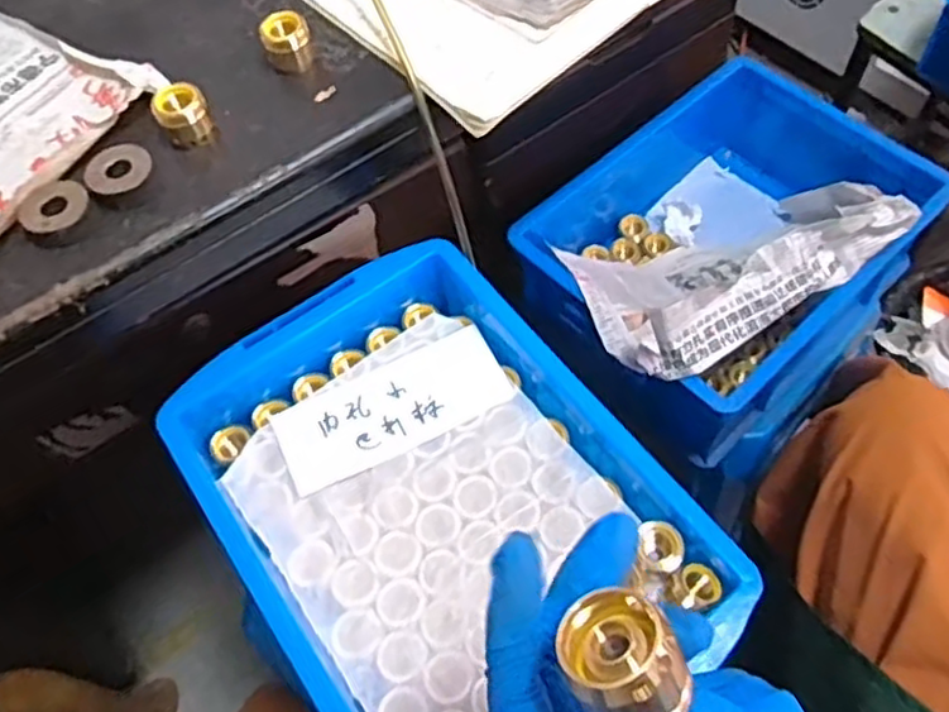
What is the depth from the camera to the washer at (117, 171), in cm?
49.7
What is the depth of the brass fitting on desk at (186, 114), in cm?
51.4
